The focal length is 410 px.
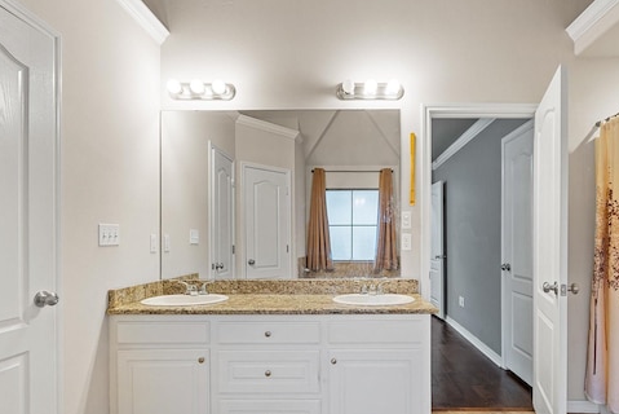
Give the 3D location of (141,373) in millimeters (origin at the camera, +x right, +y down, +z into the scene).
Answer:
(-859, 858, 2139)

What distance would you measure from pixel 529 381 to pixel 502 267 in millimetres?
950

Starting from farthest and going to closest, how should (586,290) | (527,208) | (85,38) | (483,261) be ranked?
(483,261)
(527,208)
(586,290)
(85,38)

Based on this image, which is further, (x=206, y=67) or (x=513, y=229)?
(x=513, y=229)

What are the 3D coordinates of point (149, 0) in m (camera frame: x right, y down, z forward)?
(-1.00, -1.30, 2.79)

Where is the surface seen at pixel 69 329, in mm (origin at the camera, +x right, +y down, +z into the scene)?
(-1051, 541, 1861)

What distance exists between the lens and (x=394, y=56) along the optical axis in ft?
8.76

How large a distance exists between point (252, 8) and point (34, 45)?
1.39 m

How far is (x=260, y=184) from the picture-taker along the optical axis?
105 inches

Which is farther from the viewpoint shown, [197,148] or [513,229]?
[513,229]

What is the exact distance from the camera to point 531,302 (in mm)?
2971

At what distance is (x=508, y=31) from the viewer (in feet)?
8.57

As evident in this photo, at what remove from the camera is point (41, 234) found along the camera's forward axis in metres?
1.72

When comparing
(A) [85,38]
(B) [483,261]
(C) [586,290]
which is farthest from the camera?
(B) [483,261]

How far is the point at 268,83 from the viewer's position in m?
2.74

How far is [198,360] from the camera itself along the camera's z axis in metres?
2.11

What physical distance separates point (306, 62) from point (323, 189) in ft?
2.69

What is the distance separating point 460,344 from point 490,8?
316cm

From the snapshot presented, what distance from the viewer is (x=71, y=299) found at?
1.88 meters

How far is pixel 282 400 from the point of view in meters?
2.07

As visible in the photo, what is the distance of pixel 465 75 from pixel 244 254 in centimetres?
180

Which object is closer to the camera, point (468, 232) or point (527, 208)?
point (527, 208)

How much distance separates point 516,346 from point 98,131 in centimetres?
326
